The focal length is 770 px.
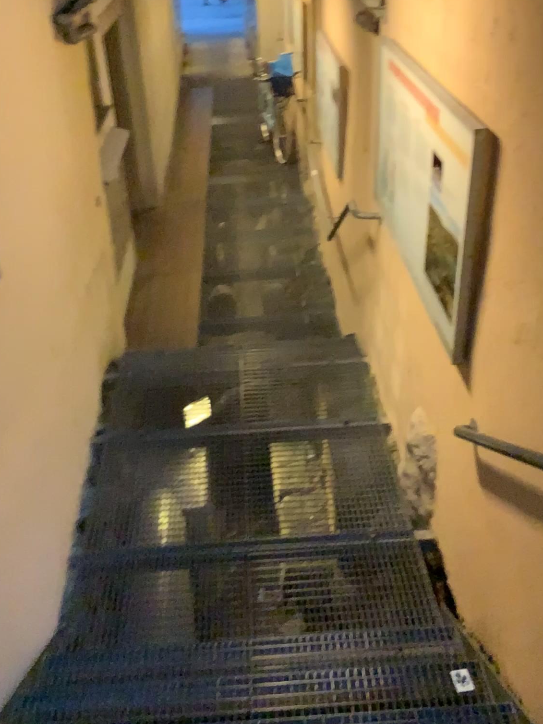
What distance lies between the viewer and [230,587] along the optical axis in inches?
137

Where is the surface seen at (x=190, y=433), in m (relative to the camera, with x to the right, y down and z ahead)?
(-0.47, 0.41, 4.47)

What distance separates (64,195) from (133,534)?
1818 millimetres

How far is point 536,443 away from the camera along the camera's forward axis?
2.28 meters

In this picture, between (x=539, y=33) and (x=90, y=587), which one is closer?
(x=539, y=33)

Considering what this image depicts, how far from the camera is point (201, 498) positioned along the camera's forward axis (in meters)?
4.01

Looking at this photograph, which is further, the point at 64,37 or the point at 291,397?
the point at 291,397

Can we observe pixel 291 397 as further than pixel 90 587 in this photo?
Yes

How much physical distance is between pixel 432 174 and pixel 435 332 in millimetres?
670

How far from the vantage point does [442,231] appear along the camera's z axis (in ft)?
10.2

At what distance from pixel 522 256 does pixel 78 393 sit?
2.73 meters

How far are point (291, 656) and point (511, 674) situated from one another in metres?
0.82

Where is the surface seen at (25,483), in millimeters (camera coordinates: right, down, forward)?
(-1022, 504, 3213)

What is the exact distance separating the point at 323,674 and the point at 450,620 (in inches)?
30.0

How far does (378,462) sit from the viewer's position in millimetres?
4198

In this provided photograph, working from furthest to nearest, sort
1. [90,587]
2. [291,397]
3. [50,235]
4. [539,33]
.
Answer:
1. [291,397]
2. [50,235]
3. [90,587]
4. [539,33]

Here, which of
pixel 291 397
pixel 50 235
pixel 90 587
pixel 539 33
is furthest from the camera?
pixel 291 397

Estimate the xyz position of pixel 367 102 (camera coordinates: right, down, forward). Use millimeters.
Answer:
(585, -1590, 4668)

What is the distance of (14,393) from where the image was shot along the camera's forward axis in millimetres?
3133

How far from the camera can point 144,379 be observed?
16.2 feet

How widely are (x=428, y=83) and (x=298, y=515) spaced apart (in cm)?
211

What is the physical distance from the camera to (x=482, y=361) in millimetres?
2746

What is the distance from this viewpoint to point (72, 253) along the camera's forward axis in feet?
13.9
